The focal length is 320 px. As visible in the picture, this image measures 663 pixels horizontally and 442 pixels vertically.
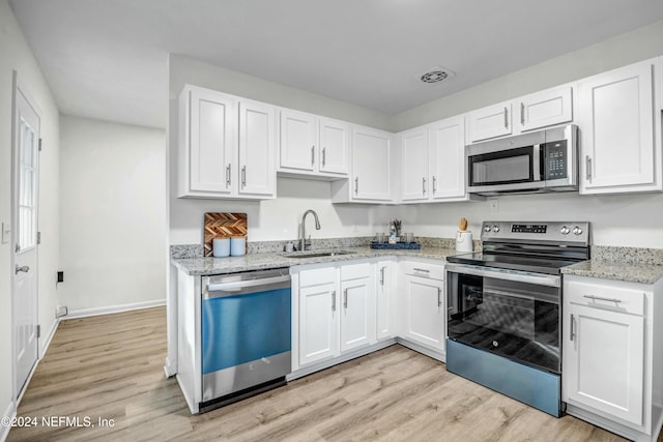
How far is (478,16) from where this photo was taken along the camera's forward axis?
2080mm

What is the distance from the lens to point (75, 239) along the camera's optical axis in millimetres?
3965

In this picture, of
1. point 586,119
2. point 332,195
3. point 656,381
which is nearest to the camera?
point 656,381

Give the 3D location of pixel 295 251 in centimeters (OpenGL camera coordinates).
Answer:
(-35, -29, -311)

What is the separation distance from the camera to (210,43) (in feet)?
7.95

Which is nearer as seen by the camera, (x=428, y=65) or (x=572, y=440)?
(x=572, y=440)

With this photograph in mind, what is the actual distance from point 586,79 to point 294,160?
220 centimetres

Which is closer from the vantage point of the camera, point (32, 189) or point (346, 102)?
point (32, 189)

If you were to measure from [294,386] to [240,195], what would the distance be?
59.1 inches

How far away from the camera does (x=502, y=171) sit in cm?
261

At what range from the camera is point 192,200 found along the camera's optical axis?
2.64 m

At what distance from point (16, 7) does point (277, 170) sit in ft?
6.23

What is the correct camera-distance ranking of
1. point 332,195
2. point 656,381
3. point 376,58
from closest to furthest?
point 656,381, point 376,58, point 332,195

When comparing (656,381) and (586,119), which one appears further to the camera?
(586,119)

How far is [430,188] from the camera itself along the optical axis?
126 inches

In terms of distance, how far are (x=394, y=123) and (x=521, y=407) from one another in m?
3.15

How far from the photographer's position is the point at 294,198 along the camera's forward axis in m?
3.20

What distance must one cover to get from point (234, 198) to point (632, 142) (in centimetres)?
273

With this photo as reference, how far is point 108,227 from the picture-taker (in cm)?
415

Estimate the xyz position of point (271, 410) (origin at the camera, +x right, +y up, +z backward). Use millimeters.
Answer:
(-383, -1218, -2064)

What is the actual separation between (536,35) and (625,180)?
3.83 feet

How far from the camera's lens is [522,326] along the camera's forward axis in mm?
2176

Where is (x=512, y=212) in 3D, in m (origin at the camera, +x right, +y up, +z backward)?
(1.62, 0.07, -2.89)
